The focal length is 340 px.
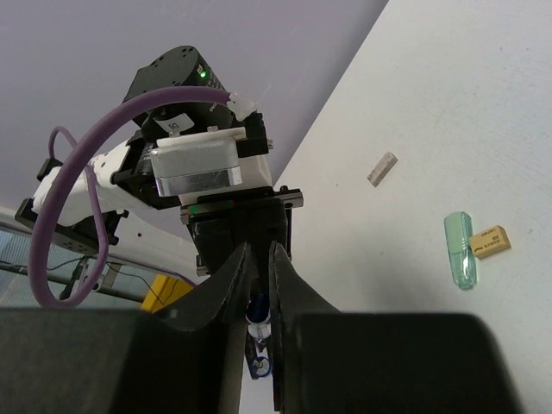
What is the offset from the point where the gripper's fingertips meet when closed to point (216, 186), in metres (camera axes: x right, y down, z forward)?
(-0.023, -0.029, 0.017)

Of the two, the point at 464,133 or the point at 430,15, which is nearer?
the point at 464,133

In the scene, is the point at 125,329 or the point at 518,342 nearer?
the point at 125,329

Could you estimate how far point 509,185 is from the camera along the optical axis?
34.9 centimetres

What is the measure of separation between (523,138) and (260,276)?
1.064ft

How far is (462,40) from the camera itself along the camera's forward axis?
484 millimetres

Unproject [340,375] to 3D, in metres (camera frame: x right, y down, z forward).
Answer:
(0.006, 0.015, 0.030)

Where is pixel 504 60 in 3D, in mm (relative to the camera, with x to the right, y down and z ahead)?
(280, -186, 410)

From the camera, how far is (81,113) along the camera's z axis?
74.8 centimetres

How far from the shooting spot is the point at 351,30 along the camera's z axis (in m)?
0.771

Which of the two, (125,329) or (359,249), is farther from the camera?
(359,249)

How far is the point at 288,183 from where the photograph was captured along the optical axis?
0.832m

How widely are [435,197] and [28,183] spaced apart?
34.86 inches

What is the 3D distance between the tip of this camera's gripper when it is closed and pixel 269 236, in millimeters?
66

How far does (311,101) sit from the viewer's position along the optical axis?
0.839m

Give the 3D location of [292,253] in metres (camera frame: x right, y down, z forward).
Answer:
(0.034, 0.084, 0.692)

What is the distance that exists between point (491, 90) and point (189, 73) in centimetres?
38.0

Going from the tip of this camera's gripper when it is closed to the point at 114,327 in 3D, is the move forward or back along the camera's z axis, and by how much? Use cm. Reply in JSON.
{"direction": "back", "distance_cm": 11.7}

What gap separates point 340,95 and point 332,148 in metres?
0.145

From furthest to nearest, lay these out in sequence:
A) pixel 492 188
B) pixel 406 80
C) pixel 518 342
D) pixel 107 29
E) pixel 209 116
pixel 107 29 → pixel 406 80 → pixel 492 188 → pixel 518 342 → pixel 209 116

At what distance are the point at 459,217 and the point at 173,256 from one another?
1.460ft

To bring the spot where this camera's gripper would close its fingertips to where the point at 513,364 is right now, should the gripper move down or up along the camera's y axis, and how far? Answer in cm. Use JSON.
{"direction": "down", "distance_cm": 11.6}

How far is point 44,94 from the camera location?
71.3cm

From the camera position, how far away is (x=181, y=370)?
0.048 metres

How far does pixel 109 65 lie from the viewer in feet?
2.333

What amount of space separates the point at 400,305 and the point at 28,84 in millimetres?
824

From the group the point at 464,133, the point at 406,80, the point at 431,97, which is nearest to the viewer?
the point at 464,133
